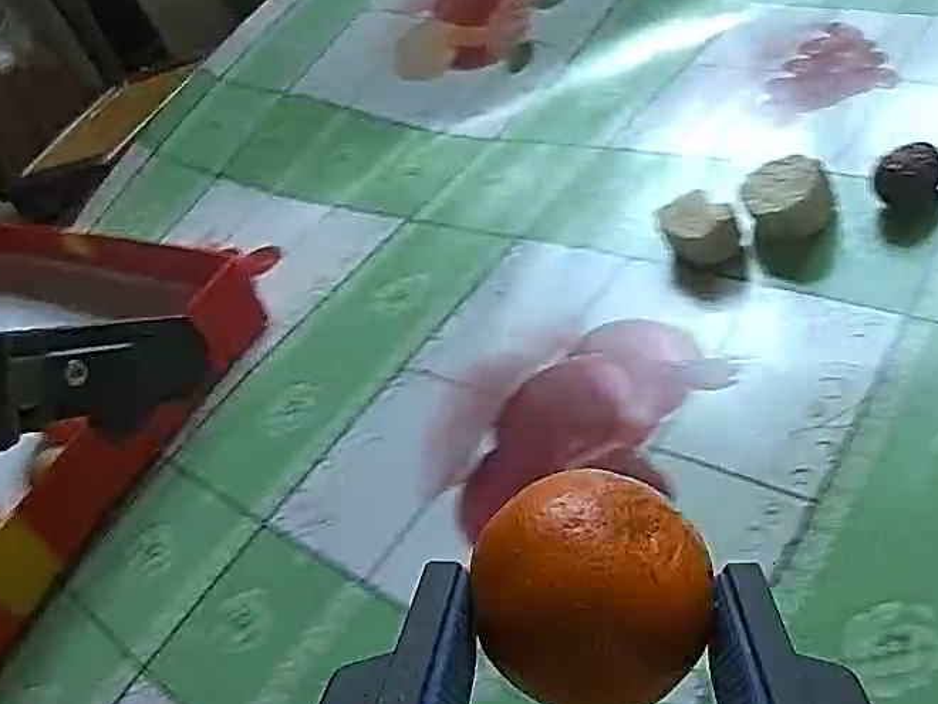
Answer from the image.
Hey, how wide's the orange seen at (587, 568)? Measure in inches. 1.3
